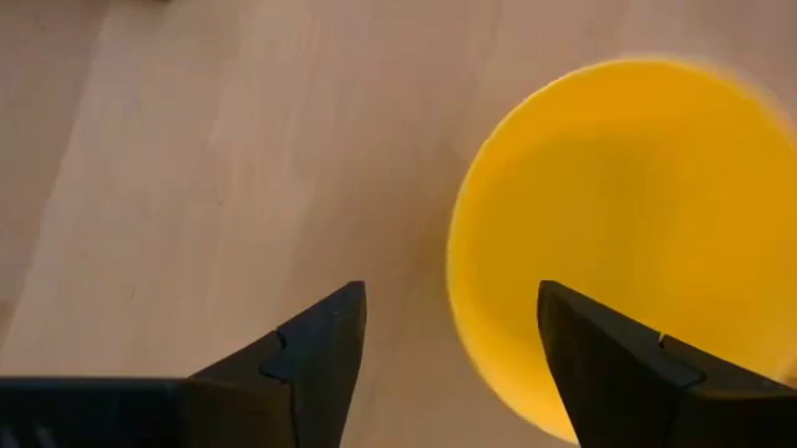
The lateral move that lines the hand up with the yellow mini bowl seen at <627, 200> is 7.6 cm right.
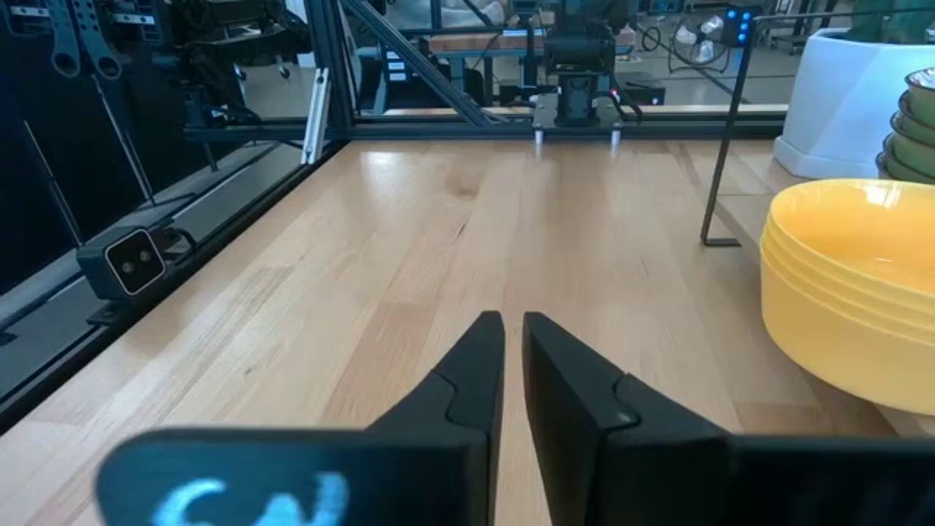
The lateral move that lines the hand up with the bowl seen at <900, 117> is 26.4 cm right.
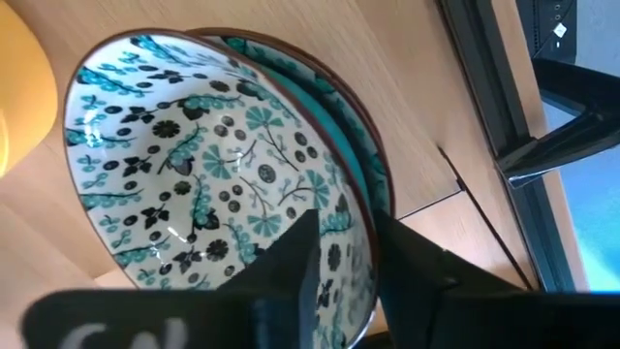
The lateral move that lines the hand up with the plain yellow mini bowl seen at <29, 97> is 15.5 cm left.
